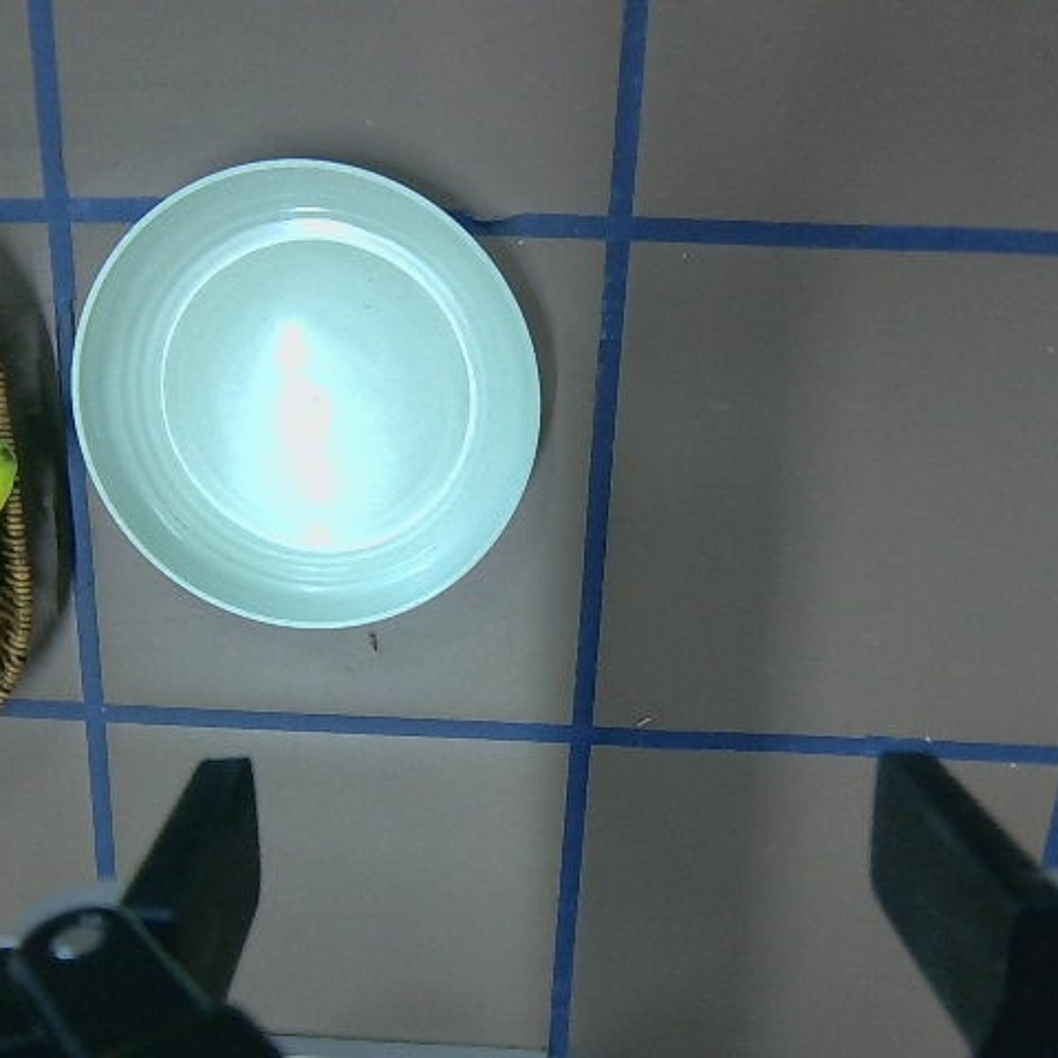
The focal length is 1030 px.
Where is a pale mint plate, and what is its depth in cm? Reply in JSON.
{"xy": [307, 384], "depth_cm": 45.0}
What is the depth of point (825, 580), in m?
0.476
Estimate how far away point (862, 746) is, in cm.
50.1
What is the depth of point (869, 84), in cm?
41.3
